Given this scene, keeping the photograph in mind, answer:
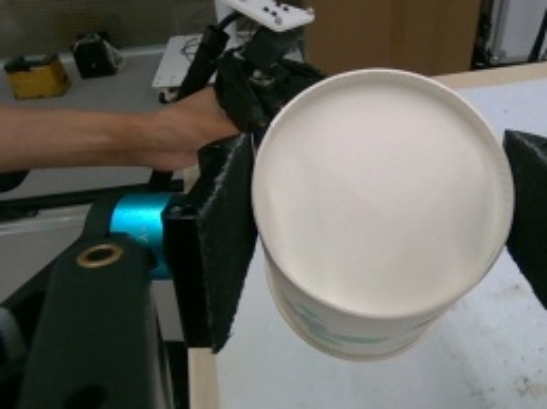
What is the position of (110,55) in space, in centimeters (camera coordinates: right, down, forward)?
(-81.4, -76.0, 245.3)

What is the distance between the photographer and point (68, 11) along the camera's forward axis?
8.244ft

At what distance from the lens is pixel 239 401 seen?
0.889 ft

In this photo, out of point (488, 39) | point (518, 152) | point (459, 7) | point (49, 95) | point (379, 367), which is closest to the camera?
point (518, 152)

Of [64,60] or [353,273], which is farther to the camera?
[64,60]

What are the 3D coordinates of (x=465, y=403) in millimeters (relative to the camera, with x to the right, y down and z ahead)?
(108, 113, 247)

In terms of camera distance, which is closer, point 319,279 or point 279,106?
point 319,279

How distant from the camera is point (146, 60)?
101.62 inches

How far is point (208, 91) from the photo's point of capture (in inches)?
15.92

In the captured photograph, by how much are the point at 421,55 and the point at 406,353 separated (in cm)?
197.8

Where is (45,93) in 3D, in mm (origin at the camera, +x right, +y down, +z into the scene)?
(-1044, -518, 2286)

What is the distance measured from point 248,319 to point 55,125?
9.14 inches

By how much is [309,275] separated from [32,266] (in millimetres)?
1403

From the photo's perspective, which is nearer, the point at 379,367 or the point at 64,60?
the point at 379,367

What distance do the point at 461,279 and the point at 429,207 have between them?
16 mm

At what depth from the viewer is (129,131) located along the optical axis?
0.398 meters

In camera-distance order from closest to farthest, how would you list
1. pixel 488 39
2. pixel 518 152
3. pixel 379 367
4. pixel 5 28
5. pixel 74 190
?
pixel 518 152
pixel 379 367
pixel 74 190
pixel 488 39
pixel 5 28

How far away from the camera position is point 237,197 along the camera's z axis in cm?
9.5

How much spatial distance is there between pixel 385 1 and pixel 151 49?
1.432 metres

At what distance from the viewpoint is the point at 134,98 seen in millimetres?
2180

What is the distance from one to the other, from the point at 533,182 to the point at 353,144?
0.039 meters

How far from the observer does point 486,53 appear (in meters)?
2.118

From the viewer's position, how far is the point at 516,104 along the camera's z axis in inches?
20.27
